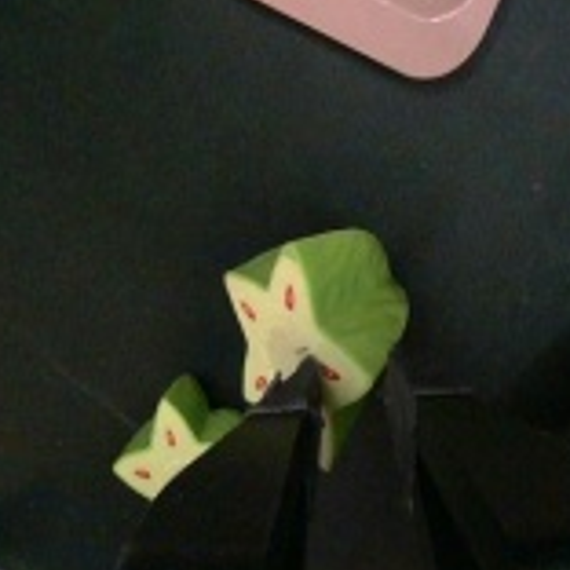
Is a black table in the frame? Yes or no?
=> Yes.
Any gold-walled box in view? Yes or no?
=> No.
